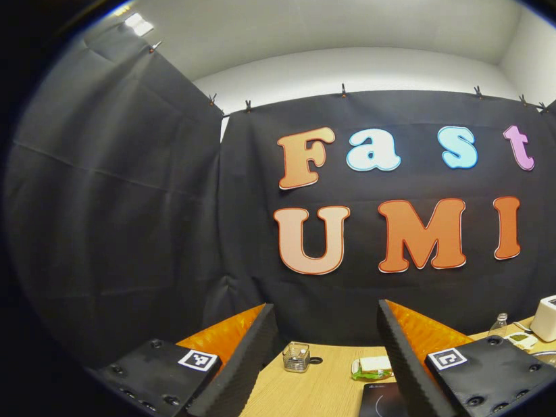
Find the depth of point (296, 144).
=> It's 102.6cm away.
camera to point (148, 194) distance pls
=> That's 66.5cm.
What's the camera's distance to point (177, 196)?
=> It's 80.3cm away.
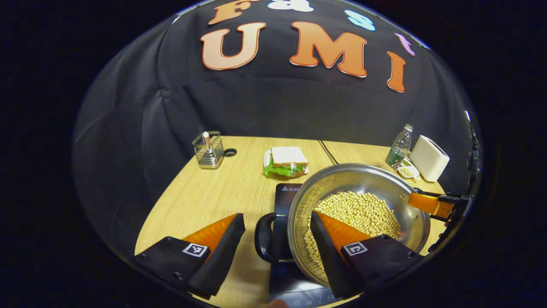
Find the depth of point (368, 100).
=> It's 49.8cm away.
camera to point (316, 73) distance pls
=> That's 45.6cm.
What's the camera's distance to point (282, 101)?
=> It's 55.0cm away.
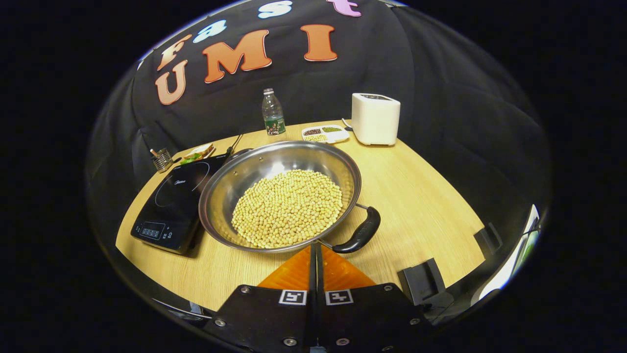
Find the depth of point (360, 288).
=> It's 6.4cm away.
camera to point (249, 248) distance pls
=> That's 14.0cm.
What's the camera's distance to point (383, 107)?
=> It's 34.4cm away.
